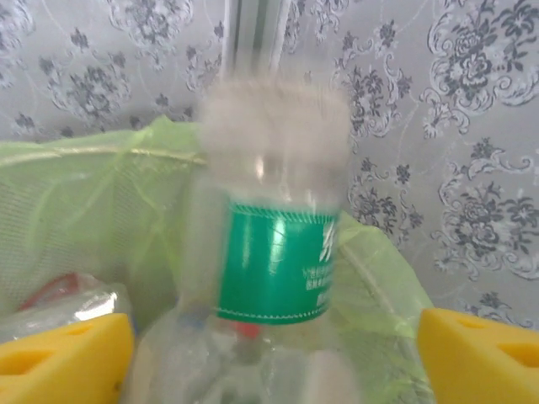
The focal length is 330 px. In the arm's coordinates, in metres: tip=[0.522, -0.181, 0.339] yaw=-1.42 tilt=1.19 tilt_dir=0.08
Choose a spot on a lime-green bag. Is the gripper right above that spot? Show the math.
Lime-green bag: at (93, 205)
Going straight down, the gripper lands at: (274, 326)
Offset right in the image ≈ -0.097 m
Offset up in the image ≈ 0.095 m
Image right, in the arm's axes = (cos(yaw), sin(yaw)) = (cos(-1.42), sin(-1.42)) = (0.150, -0.989)
Image up, in the arm's axes = (-sin(yaw), cos(yaw)) = (0.989, 0.150)
Move = offset right × image right + offset up × image up = -0.097 × (0.150, -0.989) + 0.095 × (0.989, 0.150) = (0.079, 0.110) m
New position = tip + move = (0.522, -0.181) + (0.079, 0.110) = (0.601, -0.071) m
Distance to move = √(0.079² + 0.110²) = 0.135 m
Lined up (within 0.02 m)? 0.135 ≥ 0.02, so no
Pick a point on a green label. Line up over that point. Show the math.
Green label: at (278, 271)
Going straight down, the gripper lands at: (274, 326)
Offset right in the image ≈ 0.000 m
Offset up in the image ≈ 0.012 m
Image right, in the arm's axes = (cos(yaw), sin(yaw)) = (cos(-1.42), sin(-1.42)) = (0.150, -0.989)
Image up, in the arm's axes = (-sin(yaw), cos(yaw)) = (0.989, 0.150)
Move = offset right × image right + offset up × image up = 0.000 × (0.150, -0.989) + 0.012 × (0.989, 0.150) = (0.012, 0.002) m
New position = tip + move = (0.522, -0.181) + (0.012, 0.002) = (0.534, -0.179) m
Distance to move = √(0.012² + 0.002²) = 0.012 m
Lined up before moving (within 0.02 m)? 0.012 < 0.02, so yes
